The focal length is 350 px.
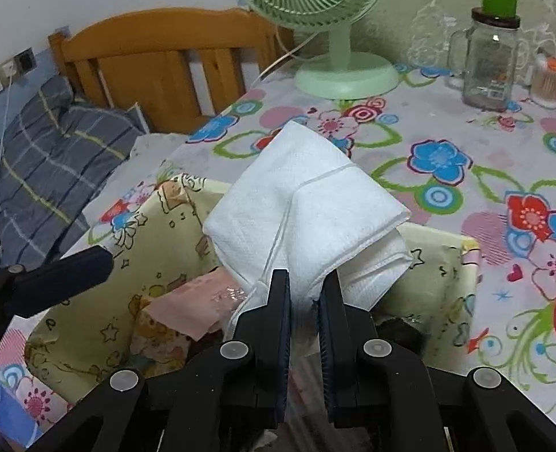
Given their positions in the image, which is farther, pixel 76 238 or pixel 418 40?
pixel 76 238

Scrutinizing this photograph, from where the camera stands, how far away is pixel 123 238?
0.661 feet

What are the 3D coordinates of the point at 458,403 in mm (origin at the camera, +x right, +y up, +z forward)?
(40, -42, 66)

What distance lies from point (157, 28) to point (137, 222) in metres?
0.744

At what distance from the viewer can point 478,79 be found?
1.317ft

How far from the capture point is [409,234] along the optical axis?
0.566ft

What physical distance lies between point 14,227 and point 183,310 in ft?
2.762

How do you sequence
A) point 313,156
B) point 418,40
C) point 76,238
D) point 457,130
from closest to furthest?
1. point 313,156
2. point 457,130
3. point 418,40
4. point 76,238

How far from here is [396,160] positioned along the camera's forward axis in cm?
37.0

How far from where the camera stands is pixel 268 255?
0.439ft

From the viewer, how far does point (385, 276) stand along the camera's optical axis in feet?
0.431

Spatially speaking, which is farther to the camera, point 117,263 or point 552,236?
point 552,236

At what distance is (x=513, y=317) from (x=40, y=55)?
149.9 cm

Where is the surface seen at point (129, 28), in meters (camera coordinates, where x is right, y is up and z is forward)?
(-0.409, 0.514, 0.776)

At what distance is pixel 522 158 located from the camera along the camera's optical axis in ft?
1.118

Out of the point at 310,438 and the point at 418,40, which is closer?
the point at 310,438

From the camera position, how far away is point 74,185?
78.4 centimetres

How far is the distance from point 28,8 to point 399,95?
1.398 meters

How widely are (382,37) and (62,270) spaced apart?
627 millimetres

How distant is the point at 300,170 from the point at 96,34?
1.065 m

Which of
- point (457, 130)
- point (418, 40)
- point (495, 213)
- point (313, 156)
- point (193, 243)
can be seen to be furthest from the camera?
point (418, 40)

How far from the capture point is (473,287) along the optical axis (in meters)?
0.142

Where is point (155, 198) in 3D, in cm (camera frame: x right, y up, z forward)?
(-8.0, 1.7, 22.1)
